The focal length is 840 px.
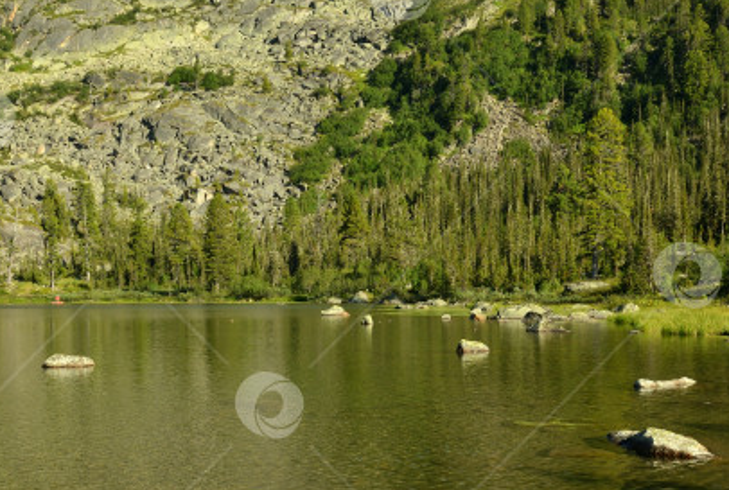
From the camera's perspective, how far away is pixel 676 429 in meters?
30.3

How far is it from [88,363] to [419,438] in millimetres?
31339

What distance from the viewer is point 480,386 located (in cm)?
4292

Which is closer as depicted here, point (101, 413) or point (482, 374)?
point (101, 413)

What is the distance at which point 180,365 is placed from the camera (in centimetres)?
5503

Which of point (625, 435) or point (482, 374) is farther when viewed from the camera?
point (482, 374)

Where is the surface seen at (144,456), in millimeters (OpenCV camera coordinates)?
(-7263, 7042, 27447)

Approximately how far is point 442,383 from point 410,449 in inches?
673

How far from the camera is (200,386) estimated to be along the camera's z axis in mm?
44410

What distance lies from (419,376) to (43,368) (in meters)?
24.3

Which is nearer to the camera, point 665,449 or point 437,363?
point 665,449

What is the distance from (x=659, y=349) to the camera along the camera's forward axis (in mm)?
61452

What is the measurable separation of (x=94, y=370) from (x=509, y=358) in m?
27.1

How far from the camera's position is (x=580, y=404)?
1433 inches

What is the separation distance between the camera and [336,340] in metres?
76.3

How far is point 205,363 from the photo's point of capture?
5589cm

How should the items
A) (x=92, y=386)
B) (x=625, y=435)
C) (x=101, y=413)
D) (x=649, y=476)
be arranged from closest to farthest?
(x=649, y=476), (x=625, y=435), (x=101, y=413), (x=92, y=386)

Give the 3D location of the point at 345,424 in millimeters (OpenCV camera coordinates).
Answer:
(-751, 7209, 33126)

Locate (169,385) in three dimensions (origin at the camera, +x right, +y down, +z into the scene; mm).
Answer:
(-10570, 7681, 45330)

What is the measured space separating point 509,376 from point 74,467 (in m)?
27.1

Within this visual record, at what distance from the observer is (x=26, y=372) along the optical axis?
52.2m

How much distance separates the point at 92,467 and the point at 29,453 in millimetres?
3550

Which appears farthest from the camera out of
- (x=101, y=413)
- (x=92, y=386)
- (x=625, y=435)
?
(x=92, y=386)
